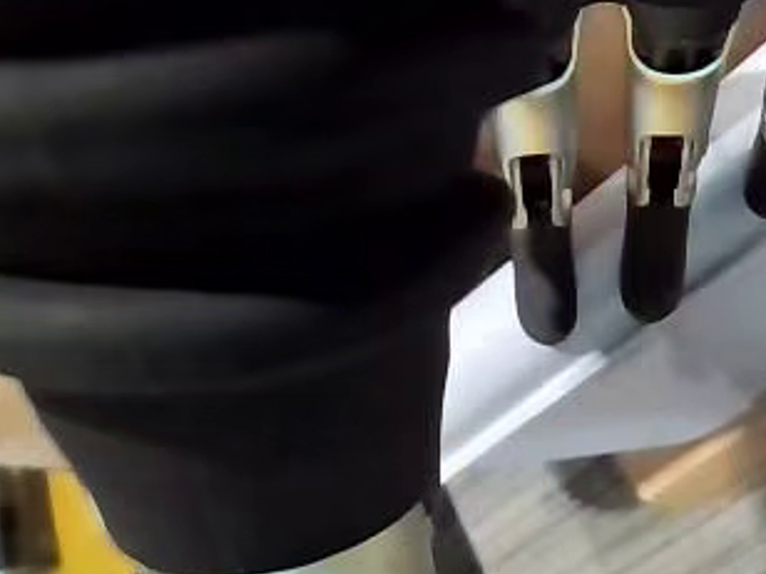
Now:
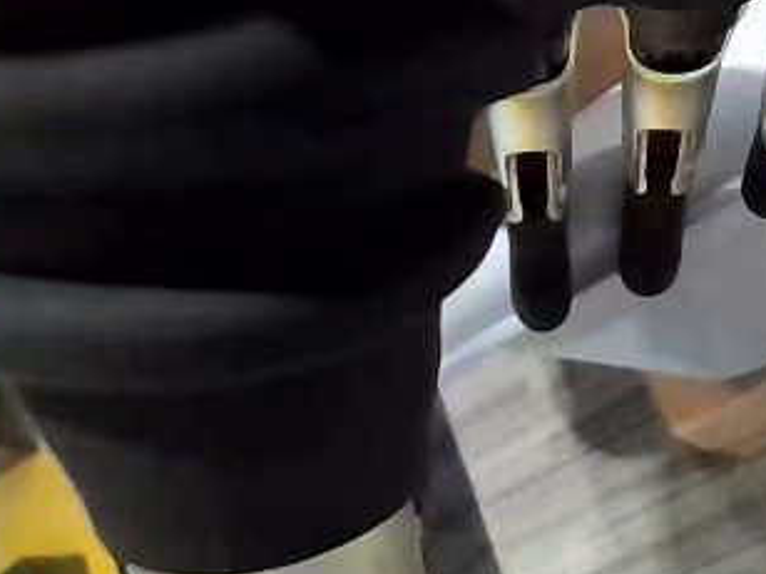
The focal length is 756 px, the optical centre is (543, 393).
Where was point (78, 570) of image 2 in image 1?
out of view
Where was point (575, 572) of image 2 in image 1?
out of view
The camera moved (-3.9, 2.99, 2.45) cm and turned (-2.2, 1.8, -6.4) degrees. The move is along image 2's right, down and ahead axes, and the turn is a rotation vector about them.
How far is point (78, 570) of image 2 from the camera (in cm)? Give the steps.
Same point in image 1: out of view, so can't triangulate
Estimated depth ≈ 62.5 cm
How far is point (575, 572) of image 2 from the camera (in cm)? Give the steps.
Same point in image 1: out of view, so can't triangulate
Estimated depth ≈ 67.5 cm
